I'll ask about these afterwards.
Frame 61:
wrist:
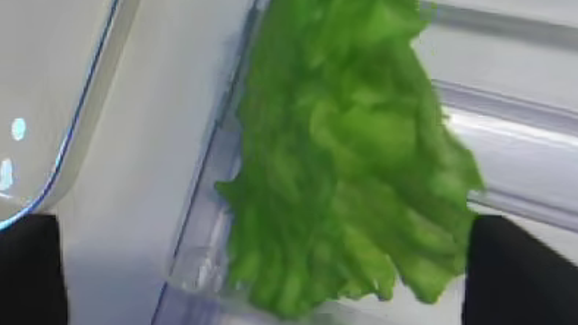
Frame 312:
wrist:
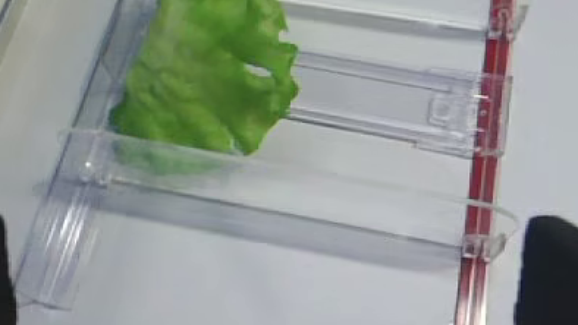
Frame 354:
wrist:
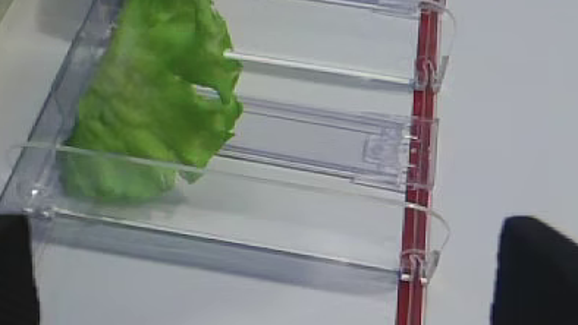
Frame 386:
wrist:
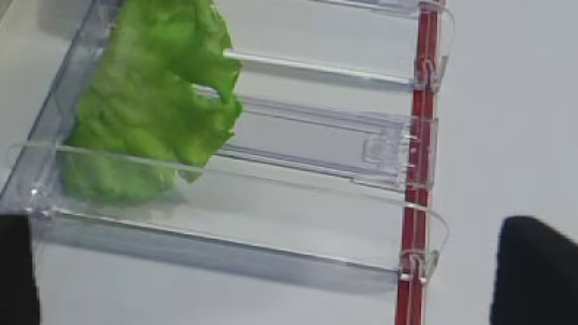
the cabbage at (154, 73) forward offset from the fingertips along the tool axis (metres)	0.176
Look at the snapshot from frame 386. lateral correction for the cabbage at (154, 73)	left
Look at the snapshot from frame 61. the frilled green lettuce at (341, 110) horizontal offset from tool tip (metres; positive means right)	+0.017
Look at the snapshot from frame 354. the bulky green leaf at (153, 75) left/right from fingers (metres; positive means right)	-0.047
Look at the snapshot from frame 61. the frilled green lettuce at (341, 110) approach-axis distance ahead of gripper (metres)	0.055
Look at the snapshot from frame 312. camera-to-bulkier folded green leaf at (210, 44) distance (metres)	0.268
